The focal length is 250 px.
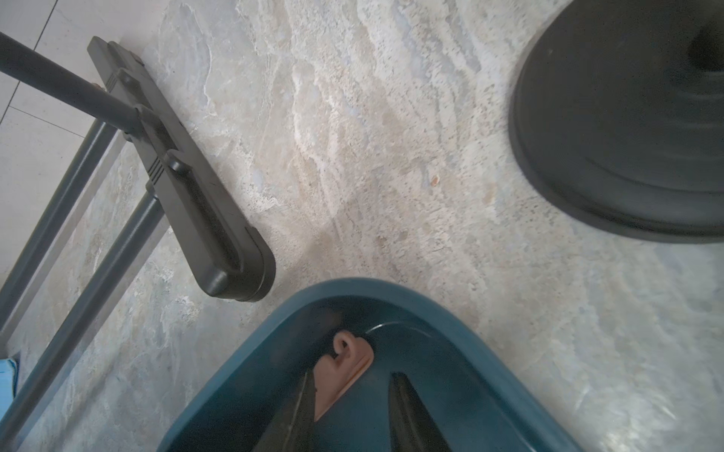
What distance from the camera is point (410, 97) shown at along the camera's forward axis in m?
0.16

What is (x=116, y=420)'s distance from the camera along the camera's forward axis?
234 mm

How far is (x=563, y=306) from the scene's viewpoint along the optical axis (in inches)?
4.31

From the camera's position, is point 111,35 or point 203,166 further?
point 111,35

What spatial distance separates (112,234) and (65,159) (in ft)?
0.61

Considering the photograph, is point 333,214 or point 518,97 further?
point 333,214

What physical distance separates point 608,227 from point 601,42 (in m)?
0.07

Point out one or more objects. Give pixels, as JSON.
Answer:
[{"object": "teal tray", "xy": [391, 287]}]

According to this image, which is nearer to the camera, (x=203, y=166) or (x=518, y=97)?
(x=518, y=97)

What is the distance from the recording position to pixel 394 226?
0.15 m

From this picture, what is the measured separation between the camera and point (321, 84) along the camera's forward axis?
7.52 inches

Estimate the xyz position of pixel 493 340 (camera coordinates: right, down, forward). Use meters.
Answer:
(0.067, 0.044, 0.118)

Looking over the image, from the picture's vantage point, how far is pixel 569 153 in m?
0.10

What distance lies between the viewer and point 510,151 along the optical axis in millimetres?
128

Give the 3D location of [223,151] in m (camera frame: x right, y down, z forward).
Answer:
(-0.115, -0.074, 0.228)

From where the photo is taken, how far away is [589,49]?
10.6 centimetres

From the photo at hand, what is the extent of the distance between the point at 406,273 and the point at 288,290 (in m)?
0.08

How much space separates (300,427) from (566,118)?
0.480 feet
